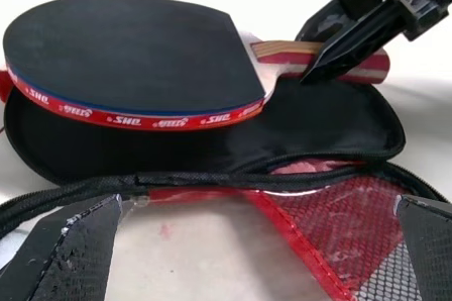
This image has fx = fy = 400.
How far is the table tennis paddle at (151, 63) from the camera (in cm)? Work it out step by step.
Actual size ≈ 14.8 cm
Opposite edges: (4, 50), (277, 75)
Size in pixels = √((277 - 4)² + (75 - 50)²) = 274 px
Distance = focal length · actual size / size in pixels = 400 · 14.8 / 274 = 21.6 cm
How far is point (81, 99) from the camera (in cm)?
18.3
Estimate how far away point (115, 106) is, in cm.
18.5
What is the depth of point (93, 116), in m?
0.184
